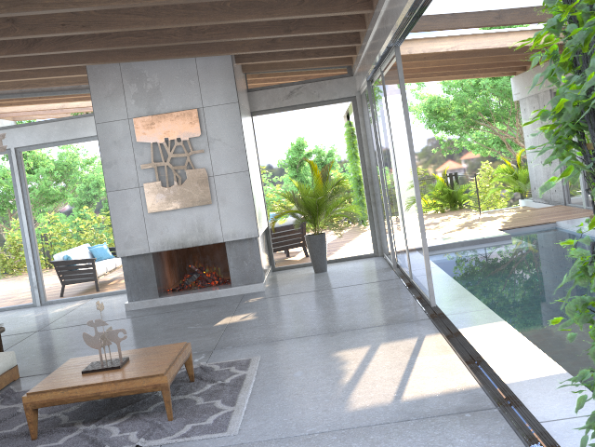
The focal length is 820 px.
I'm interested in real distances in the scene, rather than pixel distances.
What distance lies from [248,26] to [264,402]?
17.0 feet

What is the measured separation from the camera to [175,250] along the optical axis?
1366cm

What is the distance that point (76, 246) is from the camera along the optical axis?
547 inches

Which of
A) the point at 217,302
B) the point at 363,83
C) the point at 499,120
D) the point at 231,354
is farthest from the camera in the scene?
the point at 499,120

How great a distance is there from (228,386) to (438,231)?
33.1ft

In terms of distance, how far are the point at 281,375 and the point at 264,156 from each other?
739 centimetres

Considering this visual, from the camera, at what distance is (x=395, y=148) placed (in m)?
9.98

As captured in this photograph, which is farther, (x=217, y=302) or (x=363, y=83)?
(x=363, y=83)

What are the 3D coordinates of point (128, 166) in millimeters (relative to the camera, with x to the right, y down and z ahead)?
(-2379, -807, 11615)

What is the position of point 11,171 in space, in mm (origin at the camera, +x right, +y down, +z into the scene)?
(-4779, -864, 13778)

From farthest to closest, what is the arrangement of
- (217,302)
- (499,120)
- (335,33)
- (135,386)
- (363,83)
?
(499,120) > (363,83) > (217,302) > (335,33) > (135,386)

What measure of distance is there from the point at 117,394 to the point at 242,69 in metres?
8.08

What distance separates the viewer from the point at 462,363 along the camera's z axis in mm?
6254

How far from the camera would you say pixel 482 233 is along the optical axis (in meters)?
14.6

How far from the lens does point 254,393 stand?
6301 mm

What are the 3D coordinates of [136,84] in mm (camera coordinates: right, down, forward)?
(-2261, -1948, 11534)

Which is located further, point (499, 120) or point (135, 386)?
point (499, 120)

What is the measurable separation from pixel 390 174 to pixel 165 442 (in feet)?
21.7

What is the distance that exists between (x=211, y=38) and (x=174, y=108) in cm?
206

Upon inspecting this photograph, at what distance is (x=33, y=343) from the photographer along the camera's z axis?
33.4 feet

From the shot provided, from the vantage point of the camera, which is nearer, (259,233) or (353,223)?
(259,233)

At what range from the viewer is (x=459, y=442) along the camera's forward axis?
461 cm

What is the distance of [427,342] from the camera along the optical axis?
712 centimetres
